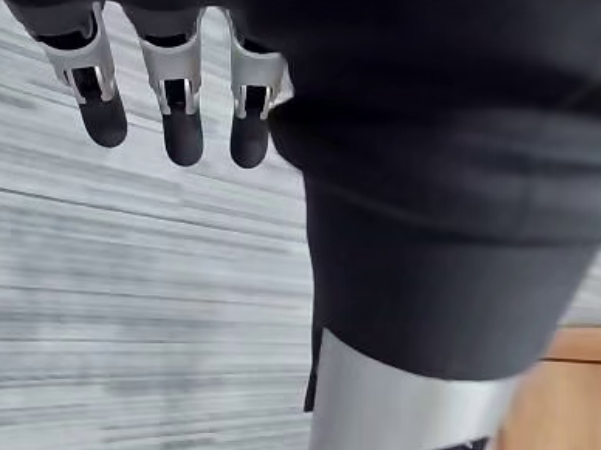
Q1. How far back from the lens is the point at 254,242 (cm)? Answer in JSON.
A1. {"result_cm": 80.9}

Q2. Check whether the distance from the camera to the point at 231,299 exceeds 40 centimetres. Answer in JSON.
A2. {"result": true}

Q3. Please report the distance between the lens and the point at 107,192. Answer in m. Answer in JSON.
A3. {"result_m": 0.651}

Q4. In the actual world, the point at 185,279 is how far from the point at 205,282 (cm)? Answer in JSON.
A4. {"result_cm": 3.6}

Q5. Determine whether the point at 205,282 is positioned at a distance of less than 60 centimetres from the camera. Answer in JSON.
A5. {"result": false}

